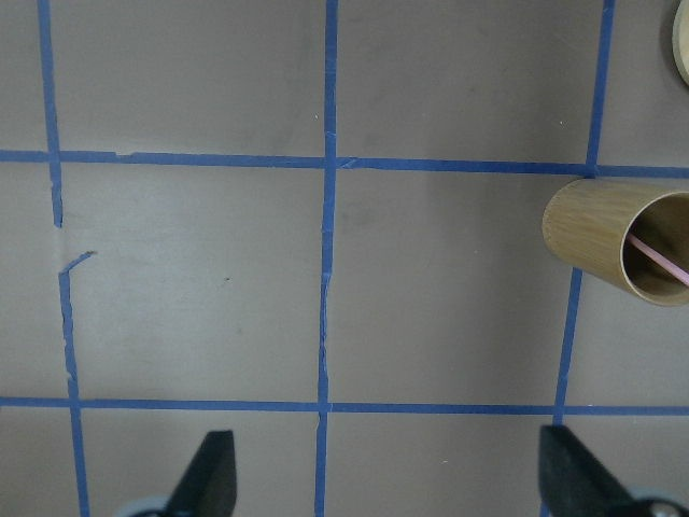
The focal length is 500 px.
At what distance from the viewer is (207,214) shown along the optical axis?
45.6 centimetres

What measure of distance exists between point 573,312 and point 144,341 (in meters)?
0.412

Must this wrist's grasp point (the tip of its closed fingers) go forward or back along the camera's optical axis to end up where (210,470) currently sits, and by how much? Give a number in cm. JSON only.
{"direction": "back", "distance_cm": 3.9}

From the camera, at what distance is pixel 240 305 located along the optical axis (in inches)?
18.67

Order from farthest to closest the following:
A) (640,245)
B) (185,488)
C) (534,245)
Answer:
(534,245)
(640,245)
(185,488)

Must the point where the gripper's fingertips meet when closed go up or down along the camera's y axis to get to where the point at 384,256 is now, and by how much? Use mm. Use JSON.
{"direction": "up", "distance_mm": 59}

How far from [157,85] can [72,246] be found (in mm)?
166

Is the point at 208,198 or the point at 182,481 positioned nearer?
the point at 182,481

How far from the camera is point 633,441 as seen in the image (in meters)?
0.511

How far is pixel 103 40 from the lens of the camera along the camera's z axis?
1.392ft

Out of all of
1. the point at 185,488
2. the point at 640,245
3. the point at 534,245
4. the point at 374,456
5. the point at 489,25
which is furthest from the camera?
the point at 374,456

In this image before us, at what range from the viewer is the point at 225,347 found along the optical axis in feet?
1.583

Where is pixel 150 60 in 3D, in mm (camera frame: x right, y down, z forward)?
(-168, -169, 428)

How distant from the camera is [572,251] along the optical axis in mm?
412

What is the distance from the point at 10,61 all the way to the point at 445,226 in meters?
0.406

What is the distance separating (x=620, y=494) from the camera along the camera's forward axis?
11.1 centimetres

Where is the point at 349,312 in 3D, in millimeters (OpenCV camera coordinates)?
(2, 52, 478)

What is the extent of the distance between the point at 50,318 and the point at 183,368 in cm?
13.3

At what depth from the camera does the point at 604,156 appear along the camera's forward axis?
452mm

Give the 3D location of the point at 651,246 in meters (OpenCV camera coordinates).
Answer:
(0.254, -0.010, 0.415)

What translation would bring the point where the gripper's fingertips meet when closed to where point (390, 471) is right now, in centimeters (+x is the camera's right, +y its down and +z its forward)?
(3.3, 16.0, 35.3)

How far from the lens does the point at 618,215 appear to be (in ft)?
1.159

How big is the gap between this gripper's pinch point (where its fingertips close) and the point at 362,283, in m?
0.314

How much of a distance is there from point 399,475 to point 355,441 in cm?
6.0

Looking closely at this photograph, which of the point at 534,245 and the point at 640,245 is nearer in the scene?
the point at 640,245

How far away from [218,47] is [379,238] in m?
0.217

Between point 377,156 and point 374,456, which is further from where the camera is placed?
point 374,456
